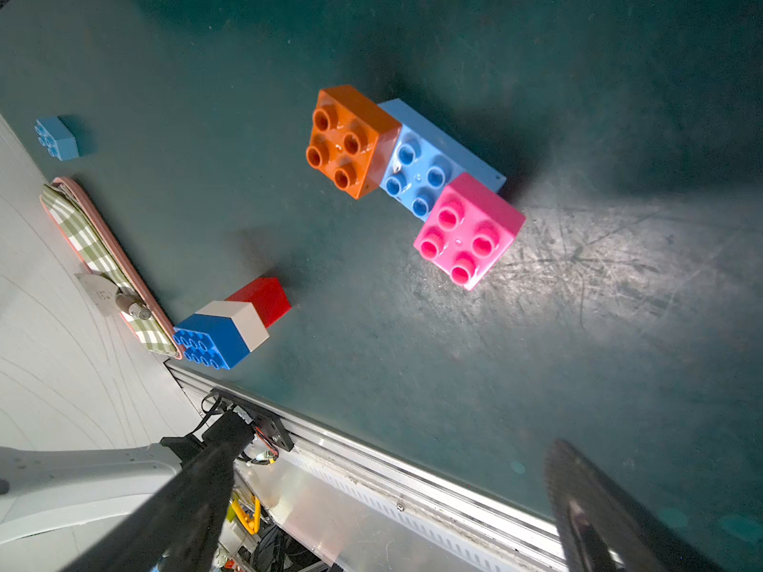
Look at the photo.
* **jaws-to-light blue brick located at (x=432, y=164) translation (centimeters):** right 2 / up 7 / forward 9
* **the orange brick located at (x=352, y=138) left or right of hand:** left
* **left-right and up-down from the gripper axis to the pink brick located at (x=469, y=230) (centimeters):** right 3 / up 5
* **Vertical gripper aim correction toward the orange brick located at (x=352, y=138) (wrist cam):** up
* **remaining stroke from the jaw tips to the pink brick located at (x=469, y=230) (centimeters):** 6
